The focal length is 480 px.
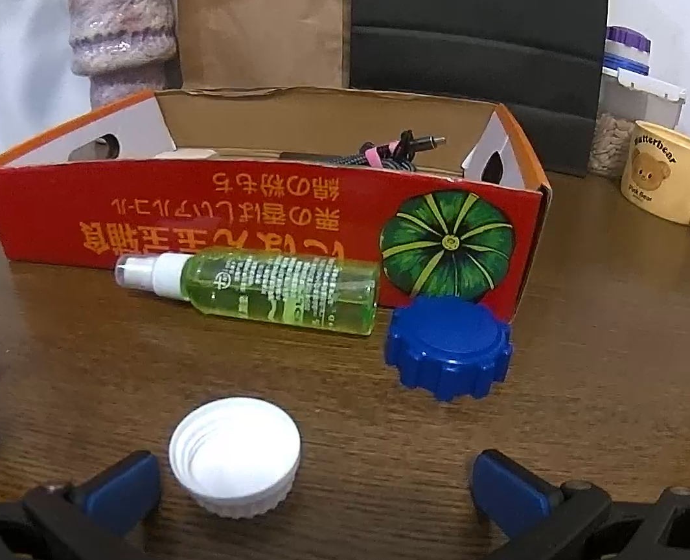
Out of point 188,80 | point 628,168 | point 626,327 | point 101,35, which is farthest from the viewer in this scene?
point 188,80

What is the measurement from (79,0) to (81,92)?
21.8 centimetres

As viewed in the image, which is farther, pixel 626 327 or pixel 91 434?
pixel 626 327

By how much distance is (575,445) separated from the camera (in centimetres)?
16.4

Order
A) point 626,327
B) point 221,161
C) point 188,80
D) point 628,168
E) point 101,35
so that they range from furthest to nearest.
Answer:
point 188,80, point 101,35, point 628,168, point 626,327, point 221,161

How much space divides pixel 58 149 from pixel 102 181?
13.3 cm

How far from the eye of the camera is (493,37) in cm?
41.6

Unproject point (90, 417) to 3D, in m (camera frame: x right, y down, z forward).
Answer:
(-0.101, 0.052, 0.166)

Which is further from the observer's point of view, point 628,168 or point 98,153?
point 628,168

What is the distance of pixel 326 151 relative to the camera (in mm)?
434

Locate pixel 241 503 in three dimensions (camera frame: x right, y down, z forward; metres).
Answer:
(-0.030, 0.065, 0.127)

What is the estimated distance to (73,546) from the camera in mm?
58

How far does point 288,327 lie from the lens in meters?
0.22

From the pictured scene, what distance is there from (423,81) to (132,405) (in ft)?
1.33

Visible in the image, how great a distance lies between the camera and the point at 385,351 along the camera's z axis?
0.20 metres

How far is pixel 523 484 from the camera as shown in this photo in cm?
10.0

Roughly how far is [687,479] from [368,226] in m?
0.18

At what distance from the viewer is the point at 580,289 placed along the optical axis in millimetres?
263

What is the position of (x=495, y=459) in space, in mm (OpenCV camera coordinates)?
(42, 48, 121)

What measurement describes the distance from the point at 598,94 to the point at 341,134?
26.7cm

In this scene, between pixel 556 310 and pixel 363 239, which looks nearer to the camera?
pixel 363 239

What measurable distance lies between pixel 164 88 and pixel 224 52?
94 millimetres

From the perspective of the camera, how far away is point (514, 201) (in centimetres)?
19.1
